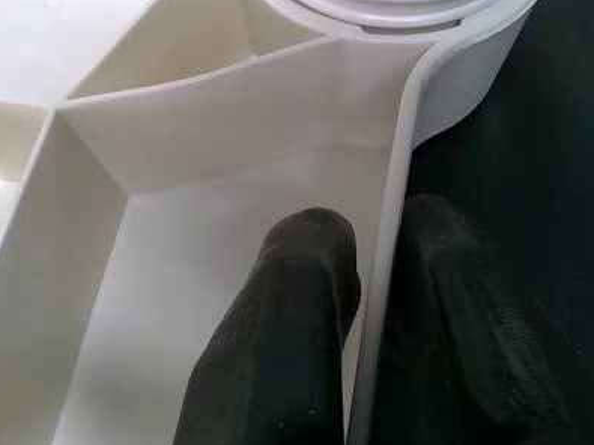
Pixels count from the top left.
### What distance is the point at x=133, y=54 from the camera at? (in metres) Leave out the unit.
0.138

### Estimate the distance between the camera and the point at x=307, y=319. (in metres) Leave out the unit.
0.067

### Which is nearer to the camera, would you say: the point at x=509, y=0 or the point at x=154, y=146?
point at x=509, y=0

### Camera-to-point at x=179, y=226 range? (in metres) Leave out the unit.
0.147

